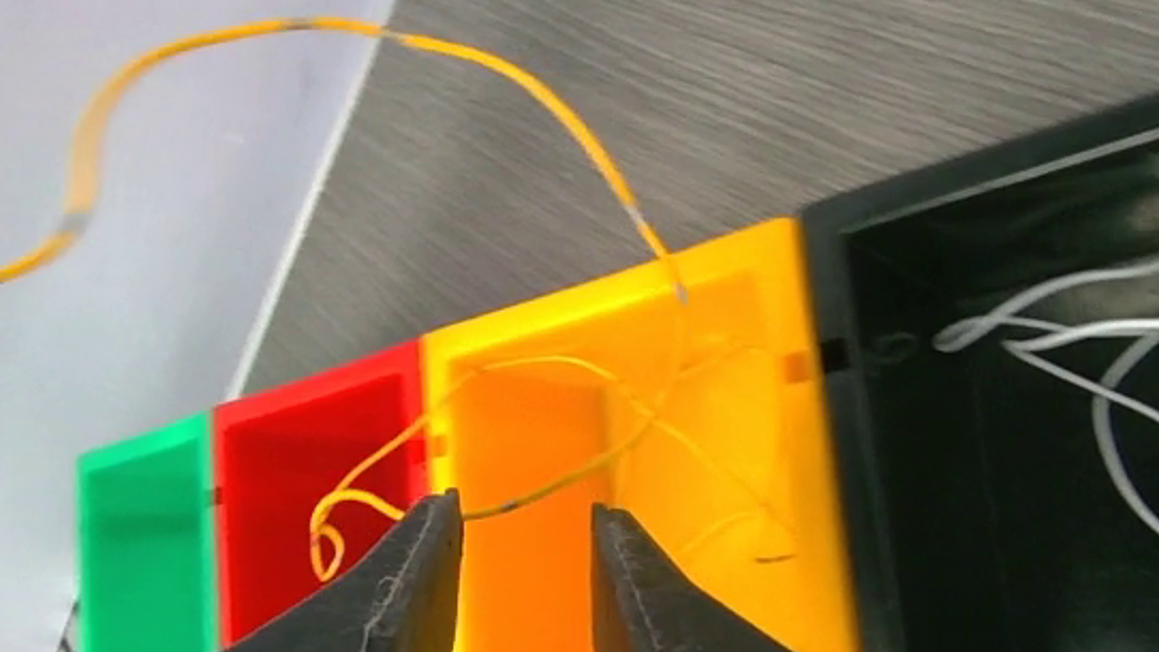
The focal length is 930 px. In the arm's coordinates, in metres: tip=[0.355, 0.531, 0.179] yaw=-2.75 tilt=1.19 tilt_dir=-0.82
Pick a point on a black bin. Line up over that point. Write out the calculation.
Black bin: pixel (1016, 569)
Going straight down, the gripper lands at: (881, 550)
Error right in the picture ≈ 0.034 m
Error up in the picture ≈ -0.006 m
Picture right, in the arm's axes = (cos(yaw), sin(yaw)) = (cos(-2.75), sin(-2.75)) = (-0.924, -0.382)
Picture up, in the arm's axes = (-sin(yaw), cos(yaw)) = (0.382, -0.924)
Move = error right × picture right + error up × picture up = 0.034 × (-0.924, -0.382) + (-0.006) × (0.382, -0.924) = (-0.034, -0.007) m
Target = tip + move = (0.355, 0.531) + (-0.034, -0.007) = (0.321, 0.524) m
Length of the move = √((-0.034)² + (-0.007)²) = 0.035 m
Lined up before moving (within 0.02 m)? 0.035 ≥ 0.02, so no
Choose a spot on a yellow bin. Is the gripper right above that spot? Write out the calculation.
Yellow bin: pixel (725, 477)
Going straight down, the gripper lands at: (881, 550)
Error right in the picture ≈ -0.047 m
Error up in the picture ≈ 0.024 m
Picture right, in the arm's axes = (cos(yaw), sin(yaw)) = (cos(-2.75), sin(-2.75)) = (-0.924, -0.382)
Picture up, in the arm's axes = (-sin(yaw), cos(yaw)) = (0.382, -0.924)
Move = error right × picture right + error up × picture up = -0.047 × (-0.924, -0.382) + 0.024 × (0.382, -0.924) = (0.053, -0.004) m
Target = tip + move = (0.355, 0.531) + (0.053, -0.004) = (0.408, 0.527) m
Length of the move = √(0.053² + (-0.004)²) = 0.053 m
Lined up (within 0.02 m)? 0.053 ≥ 0.02, so no
